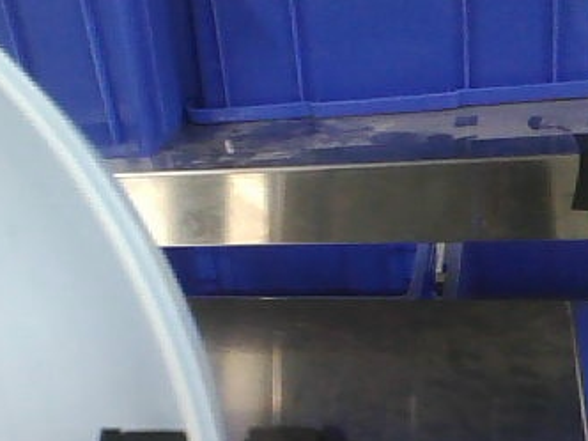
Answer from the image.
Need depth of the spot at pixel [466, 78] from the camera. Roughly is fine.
28 inches or so.
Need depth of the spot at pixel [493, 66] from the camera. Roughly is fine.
28 inches or so.
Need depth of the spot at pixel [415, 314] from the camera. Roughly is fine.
23 inches or so.
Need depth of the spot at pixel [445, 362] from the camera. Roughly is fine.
21 inches or so.
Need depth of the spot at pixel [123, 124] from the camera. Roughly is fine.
27 inches or so.
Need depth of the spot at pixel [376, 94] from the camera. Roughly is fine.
29 inches or so.
